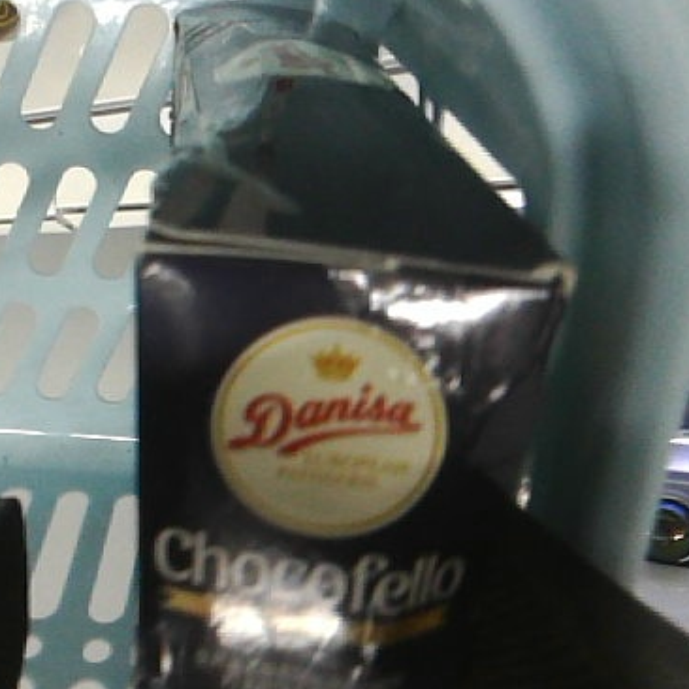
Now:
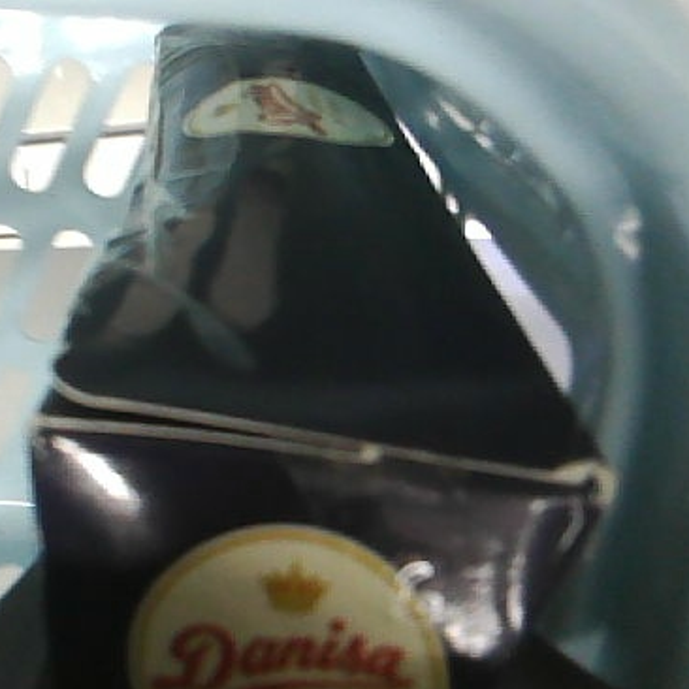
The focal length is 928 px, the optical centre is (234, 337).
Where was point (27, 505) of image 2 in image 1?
[37, 434]
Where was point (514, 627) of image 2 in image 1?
moved
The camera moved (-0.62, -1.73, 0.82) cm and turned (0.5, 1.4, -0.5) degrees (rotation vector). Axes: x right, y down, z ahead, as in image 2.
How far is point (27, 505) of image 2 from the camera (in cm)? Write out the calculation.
In image 1: (37, 434)
Lens distortion: small
Corrected for the turn = (37, 434) rotated by (-0.5, -1.4, 0.5) degrees = (12, 441)
Shift in y = 441 - 505 = -64 px
Pixels from centre = 441 - 337 = 104 px
Depth = (focal length * move down - pixels from centre * move ahead) / shift = (928 * (-1.73) - 104 * 0.82) / (-64) = (-1605.44 - 85.28) / (-64) = -1690.72 / (-64) = 26.4 cm
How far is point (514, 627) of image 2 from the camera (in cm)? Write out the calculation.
In image 1: it moved, so can't triangulate
Depth ≈ 7.3 cm
